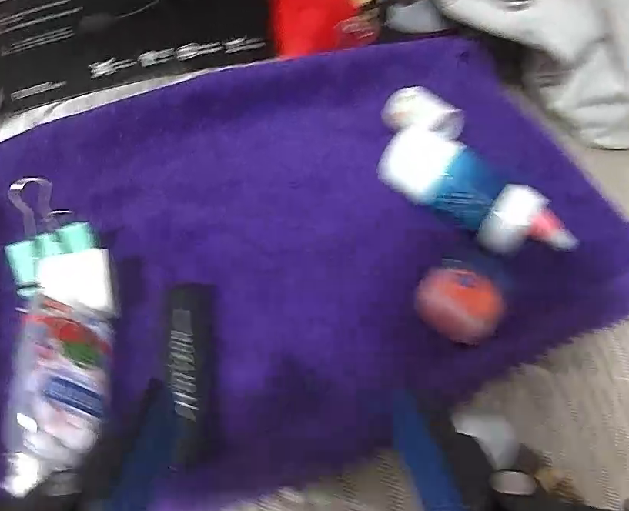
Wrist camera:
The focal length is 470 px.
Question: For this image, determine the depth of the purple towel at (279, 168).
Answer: That's 0.257 m.

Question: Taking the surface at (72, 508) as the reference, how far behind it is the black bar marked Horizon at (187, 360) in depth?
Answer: 0.112 m.

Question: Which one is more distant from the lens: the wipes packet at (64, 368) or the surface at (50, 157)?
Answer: The surface at (50, 157), I'd say.

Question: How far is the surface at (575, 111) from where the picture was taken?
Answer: Depth: 0.293 m.

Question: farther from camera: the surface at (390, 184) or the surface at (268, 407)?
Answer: the surface at (390, 184)

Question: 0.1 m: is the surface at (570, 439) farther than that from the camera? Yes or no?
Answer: yes

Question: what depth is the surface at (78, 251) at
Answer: The depth is 0.201 m.

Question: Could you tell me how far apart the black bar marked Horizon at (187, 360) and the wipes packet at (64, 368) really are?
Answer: Somewhere around 0.048 m.

